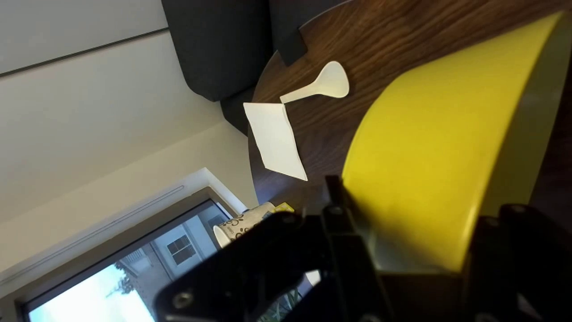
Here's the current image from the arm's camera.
[request] Is it more than 70 cm from the camera to the spoon at column 334, row 81? True or false?
[reply] false
[request] How much is the distance from the spot at column 33, row 128 to the spot at column 205, row 162? I need it in centimetres.
[reply] 73.9 cm
[request] Distance, the spoon at column 334, row 81 to the cup at column 243, row 221? I need it in centimetres.
[reply] 35.0 cm
[request] Let me check the distance from the spot at column 443, row 117 to the napkin at column 277, row 141. I need it in centimetres.
[reply] 40.8 cm
[request] Distance of the spot at column 29, row 224 relative to the spot at column 20, row 125? I need it in centimetres.
[reply] 40.9 cm
[request] Distance, the spot at column 491, row 67 to the spot at column 127, row 121? I need it in centimetres.
[reply] 175.7 cm
